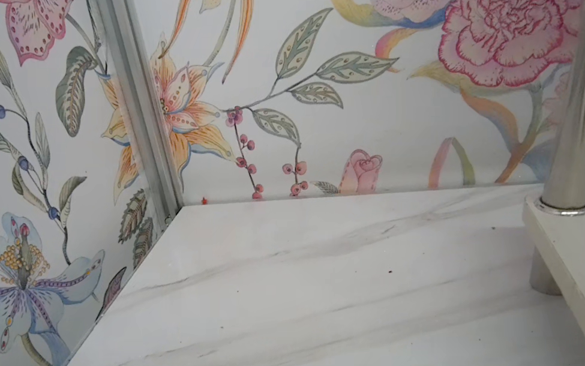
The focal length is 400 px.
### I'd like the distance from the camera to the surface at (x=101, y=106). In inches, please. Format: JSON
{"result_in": 18.8}

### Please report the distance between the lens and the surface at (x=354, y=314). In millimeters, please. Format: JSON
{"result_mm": 336}

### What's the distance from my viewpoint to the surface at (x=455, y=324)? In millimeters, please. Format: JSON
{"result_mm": 317}

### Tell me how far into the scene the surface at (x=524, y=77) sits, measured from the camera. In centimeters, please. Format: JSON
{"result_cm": 51.4}

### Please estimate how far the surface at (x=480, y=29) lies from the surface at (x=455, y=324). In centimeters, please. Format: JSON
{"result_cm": 32.0}

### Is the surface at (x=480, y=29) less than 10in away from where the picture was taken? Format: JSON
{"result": false}

